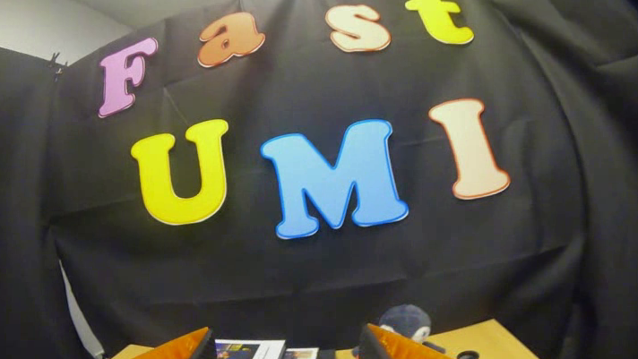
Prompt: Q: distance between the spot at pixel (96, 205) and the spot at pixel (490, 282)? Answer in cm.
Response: approx. 126.2 centimetres

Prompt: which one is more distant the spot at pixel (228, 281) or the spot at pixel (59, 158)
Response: the spot at pixel (59, 158)

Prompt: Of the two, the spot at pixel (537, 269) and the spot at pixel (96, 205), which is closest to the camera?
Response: the spot at pixel (537, 269)

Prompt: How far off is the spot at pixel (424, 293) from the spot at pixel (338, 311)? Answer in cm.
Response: approx. 23.3 centimetres

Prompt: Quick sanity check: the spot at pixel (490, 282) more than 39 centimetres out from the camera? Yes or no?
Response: yes

